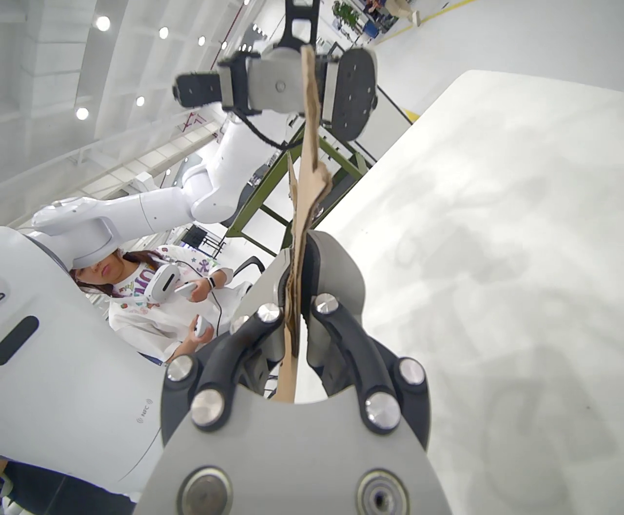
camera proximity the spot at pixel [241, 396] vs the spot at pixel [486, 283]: the spot at pixel [241, 396]
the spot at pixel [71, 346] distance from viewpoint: 31.3 cm
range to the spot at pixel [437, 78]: 188.4 cm
